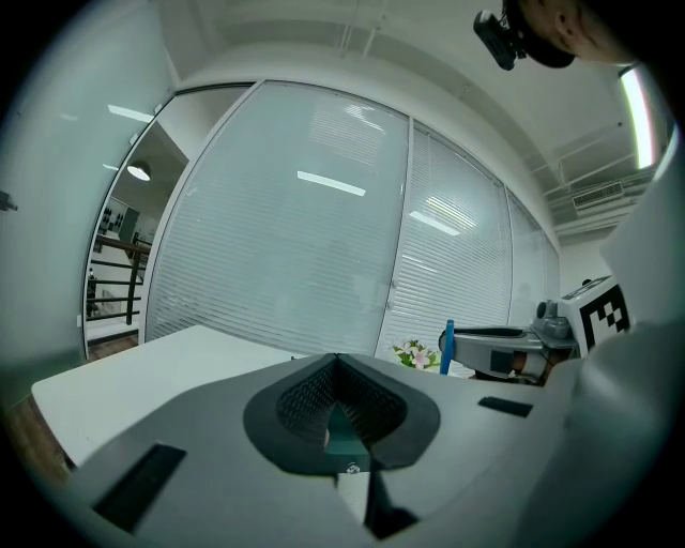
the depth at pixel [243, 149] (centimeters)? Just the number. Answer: 62.7
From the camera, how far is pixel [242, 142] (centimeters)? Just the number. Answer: 62.7
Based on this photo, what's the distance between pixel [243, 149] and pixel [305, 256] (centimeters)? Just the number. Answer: 67.0
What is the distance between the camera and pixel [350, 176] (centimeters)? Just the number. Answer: 72.5
